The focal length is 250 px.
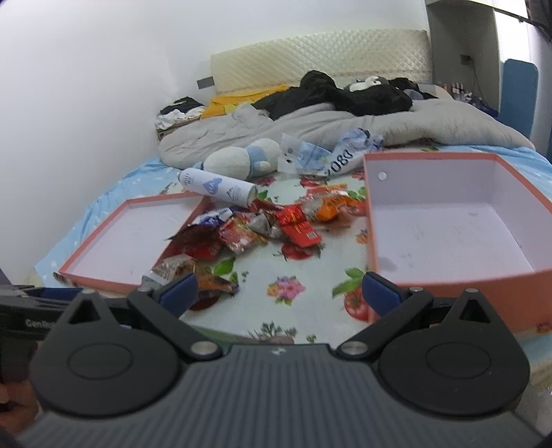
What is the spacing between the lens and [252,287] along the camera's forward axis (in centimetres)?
39.0

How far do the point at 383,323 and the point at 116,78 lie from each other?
207.5 centimetres

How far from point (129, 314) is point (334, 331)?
27.9 cm

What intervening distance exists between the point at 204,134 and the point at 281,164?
661mm

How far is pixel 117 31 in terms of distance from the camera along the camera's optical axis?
4.191 feet

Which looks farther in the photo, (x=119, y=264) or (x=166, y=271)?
(x=119, y=264)

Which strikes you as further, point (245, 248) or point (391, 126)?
point (391, 126)

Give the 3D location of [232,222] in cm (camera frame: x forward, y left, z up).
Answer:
(50.2, 9.5, -2.2)

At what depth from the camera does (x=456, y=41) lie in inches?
54.12

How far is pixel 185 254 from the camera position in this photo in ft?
1.546

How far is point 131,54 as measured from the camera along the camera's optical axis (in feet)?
4.892

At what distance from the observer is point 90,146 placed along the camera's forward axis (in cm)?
126.7

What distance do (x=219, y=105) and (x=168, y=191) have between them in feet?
4.145

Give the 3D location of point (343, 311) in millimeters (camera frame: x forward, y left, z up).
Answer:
(319, -85, -135)

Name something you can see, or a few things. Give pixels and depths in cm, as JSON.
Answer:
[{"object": "white spray can", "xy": [217, 186], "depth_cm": 59.1}, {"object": "shallow lid", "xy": [128, 238], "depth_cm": 58.0}, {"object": "deep box", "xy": [466, 224], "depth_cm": 40.2}, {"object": "plush toy", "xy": [238, 159], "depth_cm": 65.7}]

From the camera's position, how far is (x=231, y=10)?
1.658 m

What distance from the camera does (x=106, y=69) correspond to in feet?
4.213

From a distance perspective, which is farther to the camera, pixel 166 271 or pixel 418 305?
pixel 166 271
